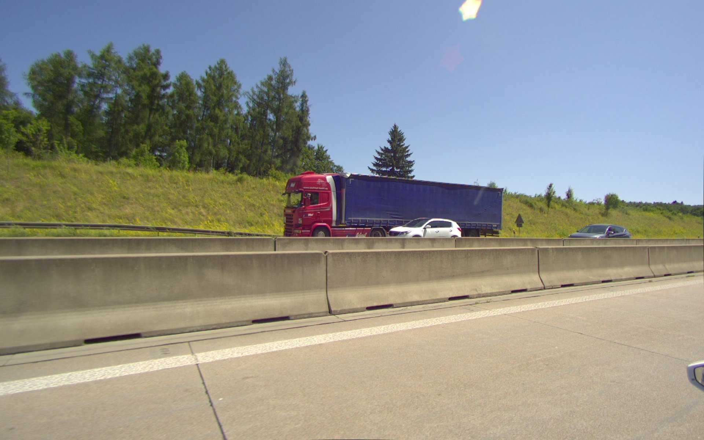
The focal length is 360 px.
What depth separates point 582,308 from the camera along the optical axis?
6740mm

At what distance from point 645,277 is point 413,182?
44.7ft

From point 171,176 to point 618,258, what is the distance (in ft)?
102

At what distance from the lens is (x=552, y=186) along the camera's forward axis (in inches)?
2177

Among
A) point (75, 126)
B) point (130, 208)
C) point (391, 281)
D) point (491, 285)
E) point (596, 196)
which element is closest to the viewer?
point (391, 281)

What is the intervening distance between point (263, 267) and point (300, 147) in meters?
62.4

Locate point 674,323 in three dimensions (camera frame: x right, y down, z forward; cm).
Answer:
(515, 157, 582)

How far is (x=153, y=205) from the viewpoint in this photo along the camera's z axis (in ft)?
87.7

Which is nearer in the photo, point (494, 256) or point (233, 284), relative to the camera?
point (233, 284)

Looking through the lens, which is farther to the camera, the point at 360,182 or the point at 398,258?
the point at 360,182

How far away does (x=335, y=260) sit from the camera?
632 centimetres

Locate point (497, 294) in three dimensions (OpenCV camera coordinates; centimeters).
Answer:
(314, 154, 797)

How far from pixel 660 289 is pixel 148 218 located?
2757cm

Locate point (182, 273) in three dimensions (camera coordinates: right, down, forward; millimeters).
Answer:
(-2401, 681, 5018)

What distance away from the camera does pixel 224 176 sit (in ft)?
109

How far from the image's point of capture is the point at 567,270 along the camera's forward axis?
999 centimetres

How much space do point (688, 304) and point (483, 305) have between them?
14.1 feet

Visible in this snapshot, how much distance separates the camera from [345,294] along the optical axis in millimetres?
6302

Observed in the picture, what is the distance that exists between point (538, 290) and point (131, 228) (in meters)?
23.0

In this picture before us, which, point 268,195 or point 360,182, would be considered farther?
point 268,195

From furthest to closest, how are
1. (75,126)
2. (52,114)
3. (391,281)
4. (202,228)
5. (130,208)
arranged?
(52,114)
(75,126)
(130,208)
(202,228)
(391,281)

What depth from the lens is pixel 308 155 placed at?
78.5m

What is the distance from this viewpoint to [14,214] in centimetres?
2183
